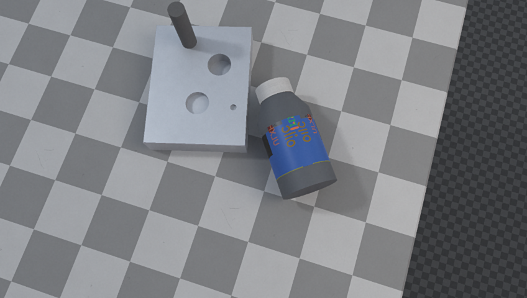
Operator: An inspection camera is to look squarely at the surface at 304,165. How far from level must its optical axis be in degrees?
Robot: 88 deg
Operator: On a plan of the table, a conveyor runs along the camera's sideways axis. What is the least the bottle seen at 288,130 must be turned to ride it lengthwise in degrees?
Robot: 72 deg
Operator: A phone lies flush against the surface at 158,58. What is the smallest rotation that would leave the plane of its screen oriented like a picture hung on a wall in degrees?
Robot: 90 deg
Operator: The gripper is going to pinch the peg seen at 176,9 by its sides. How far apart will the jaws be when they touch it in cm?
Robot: 1.3 centimetres
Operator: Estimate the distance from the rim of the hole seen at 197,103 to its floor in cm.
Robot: 0.6 centimetres
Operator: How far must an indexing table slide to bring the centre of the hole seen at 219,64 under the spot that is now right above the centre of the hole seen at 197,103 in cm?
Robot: 3.9 centimetres
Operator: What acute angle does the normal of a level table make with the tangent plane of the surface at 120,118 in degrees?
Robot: 90 deg
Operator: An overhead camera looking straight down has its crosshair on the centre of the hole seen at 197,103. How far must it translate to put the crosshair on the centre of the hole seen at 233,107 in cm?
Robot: 3.1 centimetres
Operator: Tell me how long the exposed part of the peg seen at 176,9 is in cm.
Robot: 5.0 centimetres
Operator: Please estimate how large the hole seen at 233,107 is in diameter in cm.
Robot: 0.5 centimetres
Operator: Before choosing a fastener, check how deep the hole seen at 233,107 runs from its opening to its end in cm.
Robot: 0.3 centimetres
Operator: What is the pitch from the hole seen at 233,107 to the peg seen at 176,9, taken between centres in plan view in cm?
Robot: 7.2 centimetres
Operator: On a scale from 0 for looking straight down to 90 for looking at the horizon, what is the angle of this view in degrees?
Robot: 14 deg
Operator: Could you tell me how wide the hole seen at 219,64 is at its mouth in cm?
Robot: 2.0 centimetres
